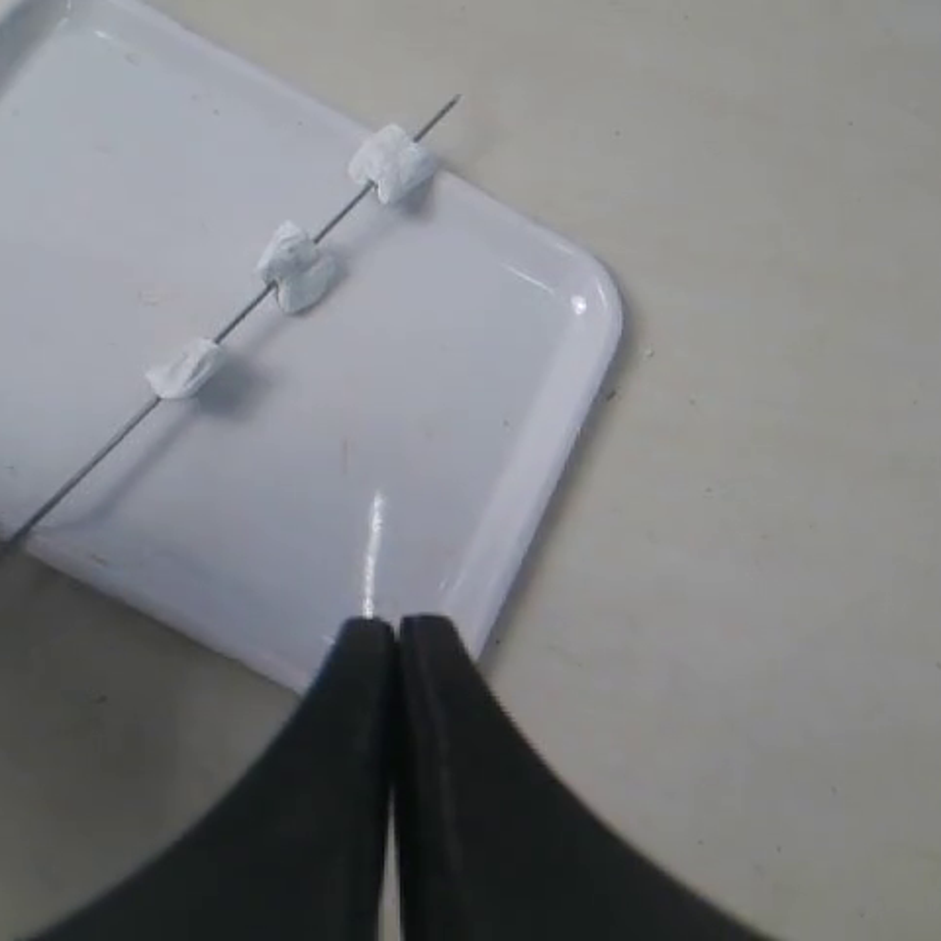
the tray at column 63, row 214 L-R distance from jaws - left by 11.9 cm
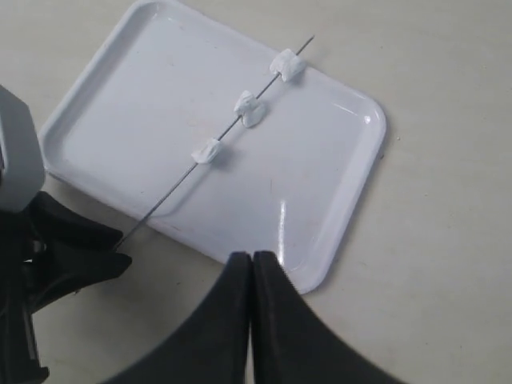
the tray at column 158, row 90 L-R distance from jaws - left by 8.4 cm
